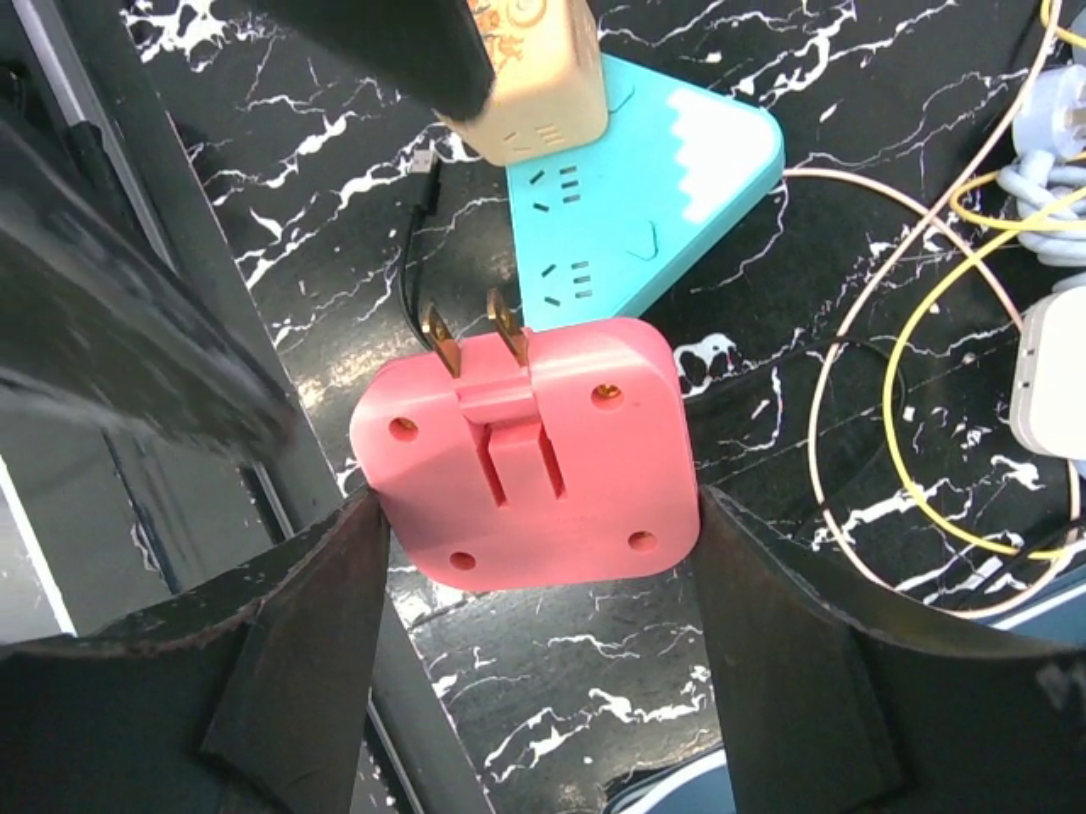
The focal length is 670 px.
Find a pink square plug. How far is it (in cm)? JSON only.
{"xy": [535, 448], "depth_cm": 12.3}
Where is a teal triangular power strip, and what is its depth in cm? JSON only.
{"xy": [654, 170], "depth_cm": 27.3}
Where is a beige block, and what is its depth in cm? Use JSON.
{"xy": [535, 94], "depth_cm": 23.3}
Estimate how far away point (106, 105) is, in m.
0.356
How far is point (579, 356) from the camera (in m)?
0.116
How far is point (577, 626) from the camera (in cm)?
31.5
